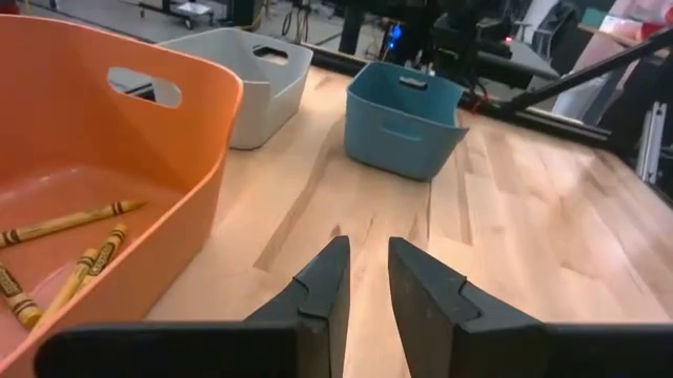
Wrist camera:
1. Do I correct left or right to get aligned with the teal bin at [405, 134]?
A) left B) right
B
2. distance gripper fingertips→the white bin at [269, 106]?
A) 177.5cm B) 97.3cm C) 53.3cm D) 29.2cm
D
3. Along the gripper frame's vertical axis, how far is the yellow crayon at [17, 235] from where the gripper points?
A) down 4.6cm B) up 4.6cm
A
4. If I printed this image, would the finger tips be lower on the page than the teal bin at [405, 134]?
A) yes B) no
A
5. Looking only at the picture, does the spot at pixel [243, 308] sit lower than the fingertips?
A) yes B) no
A
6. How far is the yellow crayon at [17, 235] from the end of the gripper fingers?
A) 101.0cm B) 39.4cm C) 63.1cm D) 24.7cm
D
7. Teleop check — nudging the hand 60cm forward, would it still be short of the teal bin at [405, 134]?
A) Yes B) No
B
